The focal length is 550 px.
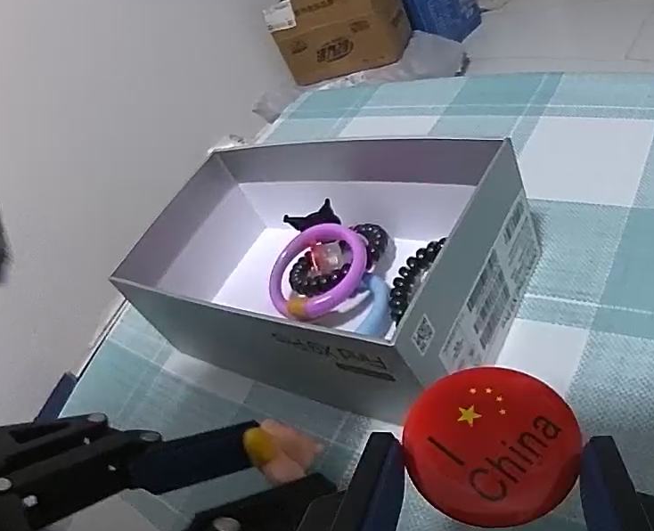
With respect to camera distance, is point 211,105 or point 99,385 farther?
point 211,105

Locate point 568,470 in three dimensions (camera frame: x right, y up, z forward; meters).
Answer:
(0.052, -0.046, 0.107)

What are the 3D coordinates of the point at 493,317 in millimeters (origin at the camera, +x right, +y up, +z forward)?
(61, -19, 196)

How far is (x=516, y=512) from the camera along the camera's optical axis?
0.344 feet

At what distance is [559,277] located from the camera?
0.702 feet

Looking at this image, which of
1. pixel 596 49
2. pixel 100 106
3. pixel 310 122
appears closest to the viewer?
pixel 310 122

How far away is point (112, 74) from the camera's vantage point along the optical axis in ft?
3.319

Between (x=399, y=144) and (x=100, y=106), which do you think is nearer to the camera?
(x=399, y=144)

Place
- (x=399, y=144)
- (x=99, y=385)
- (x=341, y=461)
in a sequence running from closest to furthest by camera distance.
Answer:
1. (x=341, y=461)
2. (x=399, y=144)
3. (x=99, y=385)

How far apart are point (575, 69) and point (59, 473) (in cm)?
121.9

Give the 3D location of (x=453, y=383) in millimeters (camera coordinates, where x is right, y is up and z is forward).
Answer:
(30, -28, 125)

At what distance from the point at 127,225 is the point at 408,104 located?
86.7cm

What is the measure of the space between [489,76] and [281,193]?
0.571 ft

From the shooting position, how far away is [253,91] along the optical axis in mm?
1268

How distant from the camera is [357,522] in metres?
0.085

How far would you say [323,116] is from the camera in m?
0.420

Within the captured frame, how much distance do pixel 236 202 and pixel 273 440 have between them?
170 millimetres

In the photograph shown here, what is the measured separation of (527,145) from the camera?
28.6 cm

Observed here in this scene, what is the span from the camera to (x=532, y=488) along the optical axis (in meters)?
0.106

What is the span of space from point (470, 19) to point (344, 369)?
1434mm

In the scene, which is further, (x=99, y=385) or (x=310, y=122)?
(x=310, y=122)

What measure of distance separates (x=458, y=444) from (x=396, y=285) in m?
0.130

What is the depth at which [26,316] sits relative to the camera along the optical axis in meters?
0.961
